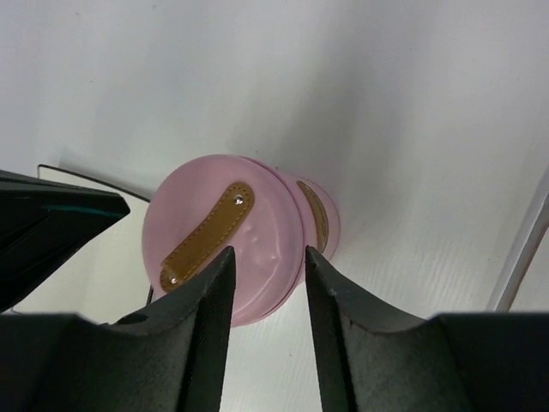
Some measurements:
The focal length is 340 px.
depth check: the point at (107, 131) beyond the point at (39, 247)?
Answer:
yep
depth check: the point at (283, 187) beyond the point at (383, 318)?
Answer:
yep
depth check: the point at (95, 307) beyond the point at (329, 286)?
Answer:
yep
